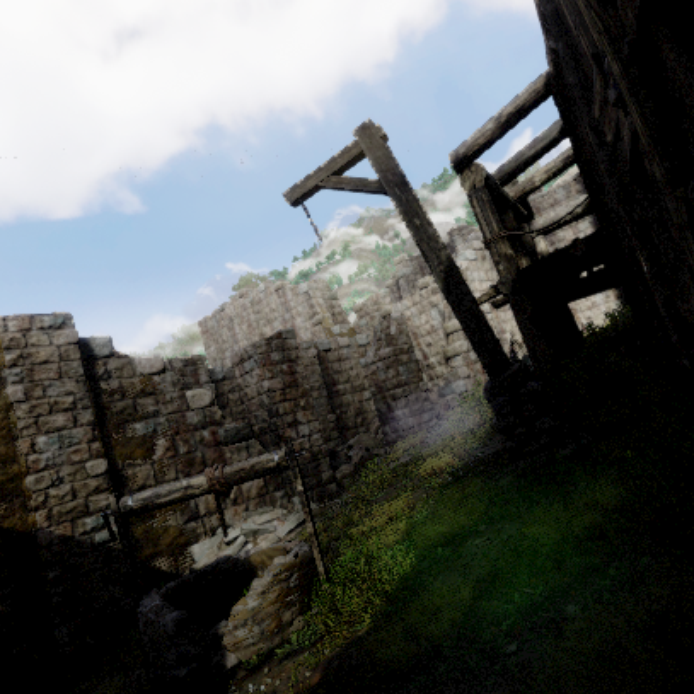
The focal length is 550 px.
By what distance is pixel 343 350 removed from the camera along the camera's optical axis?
922 inches

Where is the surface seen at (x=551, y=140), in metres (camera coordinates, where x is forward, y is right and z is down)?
(11.65, 4.55, -4.59)

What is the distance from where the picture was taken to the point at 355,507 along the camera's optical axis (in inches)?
408

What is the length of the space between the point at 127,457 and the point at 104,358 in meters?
2.15

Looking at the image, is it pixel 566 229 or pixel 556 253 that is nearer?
pixel 556 253

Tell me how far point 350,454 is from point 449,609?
1253cm

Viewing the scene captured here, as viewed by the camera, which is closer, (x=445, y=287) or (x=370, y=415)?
(x=445, y=287)

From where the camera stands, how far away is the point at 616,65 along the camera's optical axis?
2754mm

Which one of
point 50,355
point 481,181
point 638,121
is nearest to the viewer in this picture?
point 638,121

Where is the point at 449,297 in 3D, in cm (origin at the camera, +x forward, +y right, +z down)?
(637, 122, -59)

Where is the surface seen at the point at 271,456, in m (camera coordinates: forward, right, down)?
(6.78, -0.89, 1.32)

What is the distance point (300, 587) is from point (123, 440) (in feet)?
23.1

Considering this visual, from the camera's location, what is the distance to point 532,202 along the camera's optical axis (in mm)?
24506

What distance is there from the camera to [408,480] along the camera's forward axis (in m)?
10.5

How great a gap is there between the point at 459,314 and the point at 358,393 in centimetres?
1708

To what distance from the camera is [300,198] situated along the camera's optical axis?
7.32 metres

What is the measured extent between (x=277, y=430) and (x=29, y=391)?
539cm

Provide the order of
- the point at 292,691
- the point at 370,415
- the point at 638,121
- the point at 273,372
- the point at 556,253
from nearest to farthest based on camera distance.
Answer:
1. the point at 638,121
2. the point at 292,691
3. the point at 556,253
4. the point at 273,372
5. the point at 370,415

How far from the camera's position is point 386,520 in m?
7.98

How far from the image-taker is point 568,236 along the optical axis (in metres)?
23.5

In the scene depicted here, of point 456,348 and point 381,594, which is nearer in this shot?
point 381,594

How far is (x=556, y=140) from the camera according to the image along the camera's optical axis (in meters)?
11.7

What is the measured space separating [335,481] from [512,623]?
1132cm
